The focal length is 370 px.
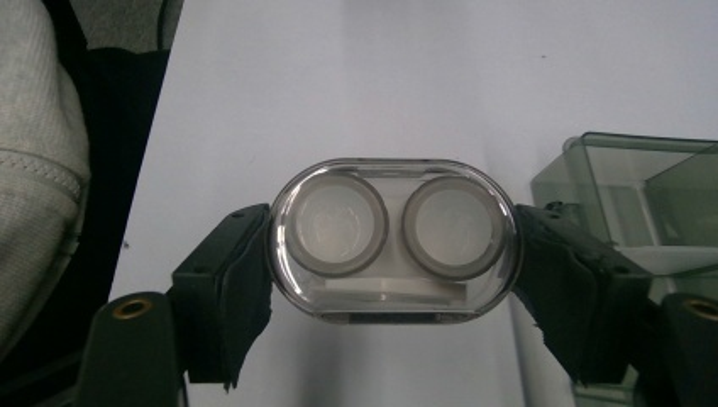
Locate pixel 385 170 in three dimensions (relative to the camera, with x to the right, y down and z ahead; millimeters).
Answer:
(6, -7, 84)

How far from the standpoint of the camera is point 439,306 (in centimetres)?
7.8

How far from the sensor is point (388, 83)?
20.0 cm

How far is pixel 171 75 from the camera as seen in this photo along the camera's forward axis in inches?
7.27

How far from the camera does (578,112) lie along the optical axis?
21.0 centimetres

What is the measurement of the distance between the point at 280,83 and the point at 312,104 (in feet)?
0.067

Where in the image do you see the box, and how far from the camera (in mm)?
(644,189), 190 mm

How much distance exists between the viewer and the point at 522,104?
0.207 metres

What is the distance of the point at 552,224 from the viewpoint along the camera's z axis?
80mm

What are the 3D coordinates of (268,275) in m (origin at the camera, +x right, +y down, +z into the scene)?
(-0.021, 0.017, 0.086)

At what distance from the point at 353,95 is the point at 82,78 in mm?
195

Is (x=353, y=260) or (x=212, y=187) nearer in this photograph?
(x=353, y=260)

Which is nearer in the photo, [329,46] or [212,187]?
[212,187]

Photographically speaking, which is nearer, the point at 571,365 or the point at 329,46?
the point at 571,365

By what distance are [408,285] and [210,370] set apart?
0.041 metres

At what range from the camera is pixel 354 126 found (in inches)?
7.36

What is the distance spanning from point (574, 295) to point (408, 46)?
18.0 centimetres

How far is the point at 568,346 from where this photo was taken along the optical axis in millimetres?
71
